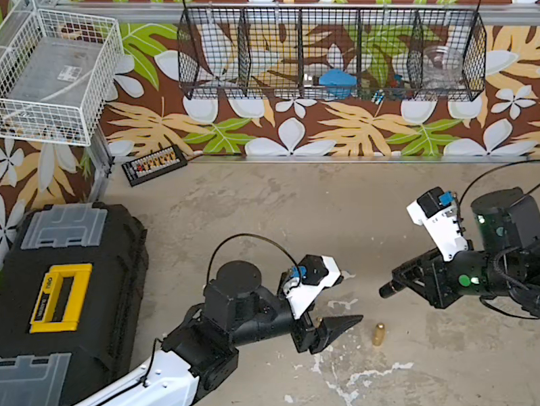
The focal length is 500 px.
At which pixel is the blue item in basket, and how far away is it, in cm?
(340, 83), 95.6 cm
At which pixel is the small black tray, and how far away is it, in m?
(149, 165), 1.192 m
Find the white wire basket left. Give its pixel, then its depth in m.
(49, 80), 0.869 m
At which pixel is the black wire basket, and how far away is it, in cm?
(272, 45), 99.5 cm
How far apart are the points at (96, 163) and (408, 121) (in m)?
0.777
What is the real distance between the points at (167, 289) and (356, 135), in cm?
56.8
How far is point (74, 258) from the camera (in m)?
0.839
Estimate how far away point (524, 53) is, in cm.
103.4
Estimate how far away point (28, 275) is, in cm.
82.3
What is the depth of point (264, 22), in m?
0.943
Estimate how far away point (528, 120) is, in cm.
118.4
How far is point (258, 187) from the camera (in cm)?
117.5
